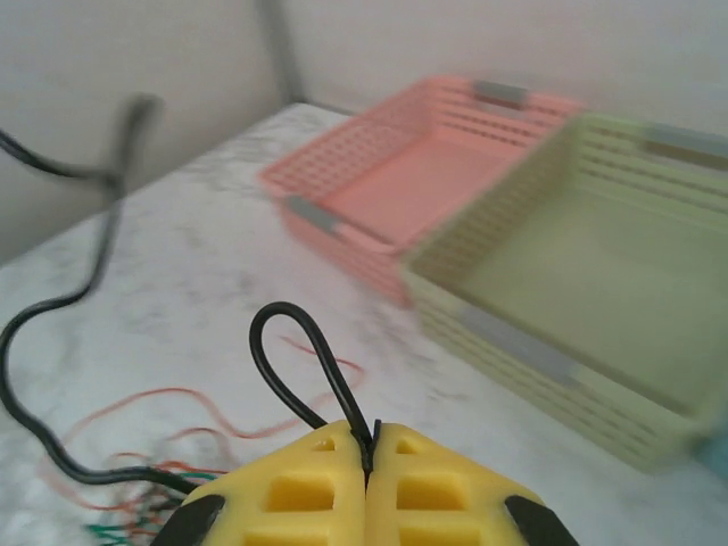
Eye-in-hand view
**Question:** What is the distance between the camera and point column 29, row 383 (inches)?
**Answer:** It's 16.6 inches away.

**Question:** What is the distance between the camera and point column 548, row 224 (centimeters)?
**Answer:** Point column 548, row 224 sits about 45.6 centimeters away.

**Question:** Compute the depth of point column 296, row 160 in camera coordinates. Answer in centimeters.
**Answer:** 49.6 centimeters, roughly.

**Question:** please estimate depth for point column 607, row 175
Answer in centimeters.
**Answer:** Point column 607, row 175 sits about 46.3 centimeters away.

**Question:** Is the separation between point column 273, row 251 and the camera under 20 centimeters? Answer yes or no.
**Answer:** No.

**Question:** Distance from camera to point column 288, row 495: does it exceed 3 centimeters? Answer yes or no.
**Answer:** Yes.

